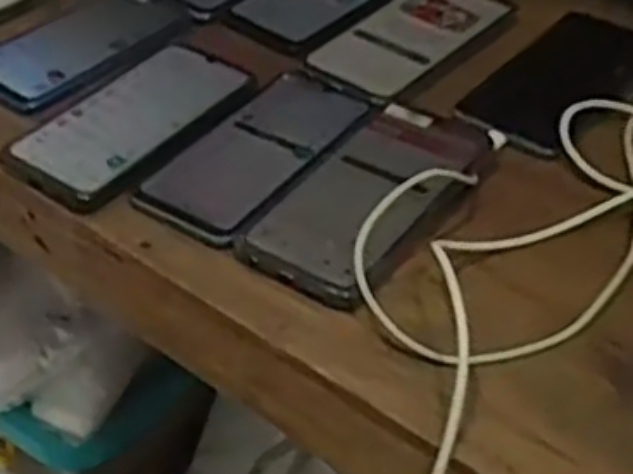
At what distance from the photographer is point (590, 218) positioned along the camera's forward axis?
0.58m

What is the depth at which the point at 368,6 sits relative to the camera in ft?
2.40

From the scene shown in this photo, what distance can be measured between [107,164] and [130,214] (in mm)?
41

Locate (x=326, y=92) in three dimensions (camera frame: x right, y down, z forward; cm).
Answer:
(0.6, -9.4, 66.2)

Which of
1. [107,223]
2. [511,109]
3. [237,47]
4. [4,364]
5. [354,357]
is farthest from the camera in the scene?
[4,364]

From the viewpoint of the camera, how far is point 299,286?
0.53 m

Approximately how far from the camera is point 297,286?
52.8 cm

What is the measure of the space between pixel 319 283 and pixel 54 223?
0.569 feet

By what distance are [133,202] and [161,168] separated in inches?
1.21

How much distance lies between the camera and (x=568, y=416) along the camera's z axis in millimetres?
481

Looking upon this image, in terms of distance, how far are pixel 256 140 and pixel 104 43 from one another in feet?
0.49

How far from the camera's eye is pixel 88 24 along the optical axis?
0.71m

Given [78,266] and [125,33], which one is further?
[125,33]

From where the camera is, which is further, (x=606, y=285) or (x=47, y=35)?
(x=47, y=35)

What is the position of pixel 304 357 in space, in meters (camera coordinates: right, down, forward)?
(-0.006, 0.060, 0.496)

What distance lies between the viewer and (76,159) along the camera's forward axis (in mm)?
591

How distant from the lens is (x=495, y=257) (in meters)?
0.55

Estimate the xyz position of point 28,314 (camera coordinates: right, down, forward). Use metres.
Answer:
(-0.265, 0.071, 0.891)

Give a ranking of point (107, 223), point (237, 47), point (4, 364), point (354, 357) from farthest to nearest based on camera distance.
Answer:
point (4, 364) → point (237, 47) → point (107, 223) → point (354, 357)

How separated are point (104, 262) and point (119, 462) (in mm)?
407

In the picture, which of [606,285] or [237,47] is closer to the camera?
[606,285]

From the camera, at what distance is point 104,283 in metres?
0.58

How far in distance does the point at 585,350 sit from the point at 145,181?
0.856ft
